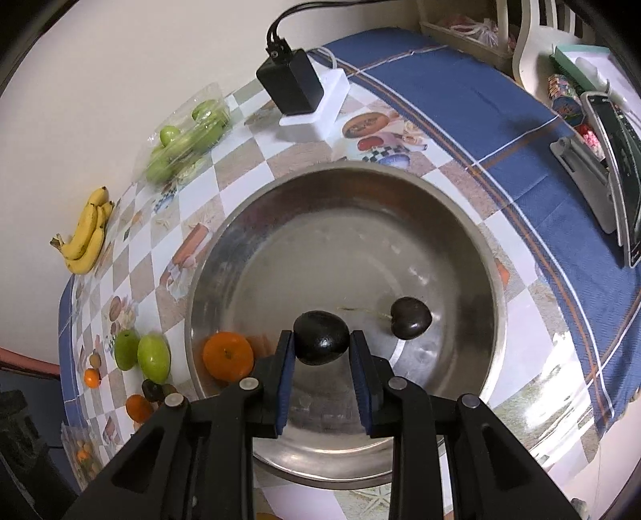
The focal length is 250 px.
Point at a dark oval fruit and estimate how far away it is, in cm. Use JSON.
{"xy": [321, 338], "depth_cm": 11.5}
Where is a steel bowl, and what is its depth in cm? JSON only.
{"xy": [345, 192], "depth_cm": 19.0}
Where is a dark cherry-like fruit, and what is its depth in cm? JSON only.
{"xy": [412, 318], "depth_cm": 14.2}
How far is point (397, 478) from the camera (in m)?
0.044
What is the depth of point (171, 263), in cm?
26.2
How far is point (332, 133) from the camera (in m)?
0.235
